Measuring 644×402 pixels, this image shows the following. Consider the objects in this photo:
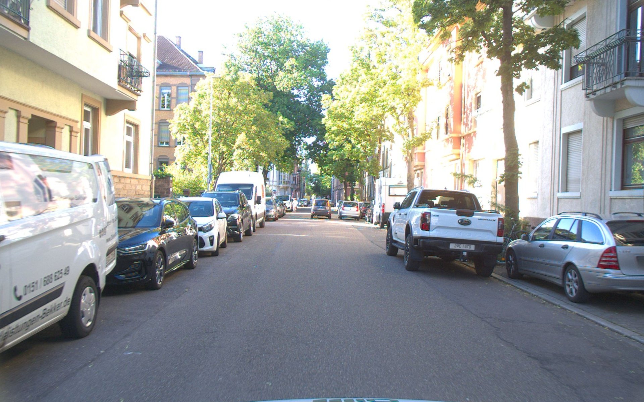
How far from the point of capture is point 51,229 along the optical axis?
5059 millimetres

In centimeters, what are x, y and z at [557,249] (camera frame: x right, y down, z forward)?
(410, 87, 964)

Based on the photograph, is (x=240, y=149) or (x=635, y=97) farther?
(x=240, y=149)

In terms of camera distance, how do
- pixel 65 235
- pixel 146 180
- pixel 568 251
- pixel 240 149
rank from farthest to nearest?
pixel 240 149 → pixel 146 180 → pixel 568 251 → pixel 65 235

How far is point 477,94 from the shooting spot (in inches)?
1087

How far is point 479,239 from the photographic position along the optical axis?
36.9 feet

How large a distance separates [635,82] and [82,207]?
1253 cm

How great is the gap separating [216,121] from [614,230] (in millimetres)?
34293

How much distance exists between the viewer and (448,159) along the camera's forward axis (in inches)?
1272

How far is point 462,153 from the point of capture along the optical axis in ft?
96.5

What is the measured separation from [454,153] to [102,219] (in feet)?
83.2

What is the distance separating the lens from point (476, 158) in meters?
27.6

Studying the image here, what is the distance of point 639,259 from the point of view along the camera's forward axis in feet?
26.7

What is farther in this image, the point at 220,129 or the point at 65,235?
the point at 220,129

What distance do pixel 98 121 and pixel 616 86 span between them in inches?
589

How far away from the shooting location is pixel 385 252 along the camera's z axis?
1599 centimetres

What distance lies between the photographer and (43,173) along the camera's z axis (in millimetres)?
5138

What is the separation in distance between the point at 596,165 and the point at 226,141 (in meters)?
28.9

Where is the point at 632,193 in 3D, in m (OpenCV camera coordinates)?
(7.72, -0.10, 13.70)

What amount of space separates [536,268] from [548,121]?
964 cm

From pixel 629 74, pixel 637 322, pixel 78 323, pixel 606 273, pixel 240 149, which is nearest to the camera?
pixel 78 323

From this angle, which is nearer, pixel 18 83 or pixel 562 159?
pixel 18 83

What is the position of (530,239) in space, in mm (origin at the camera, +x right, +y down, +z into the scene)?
(4094, 794, 10929)
